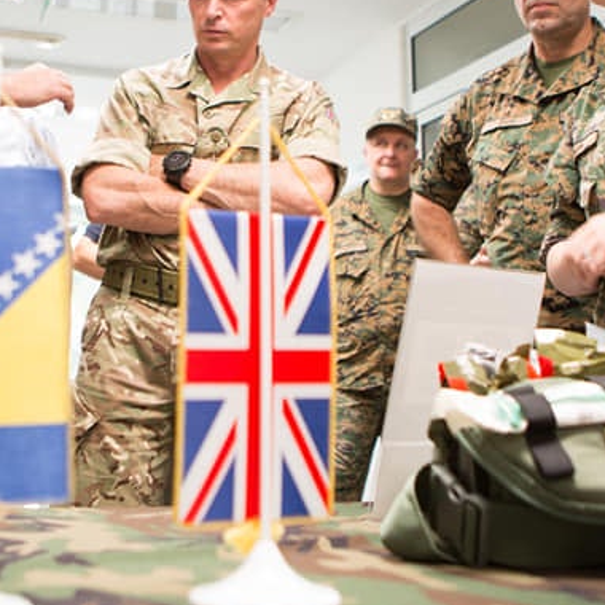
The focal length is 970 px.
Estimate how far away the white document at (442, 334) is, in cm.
113.7
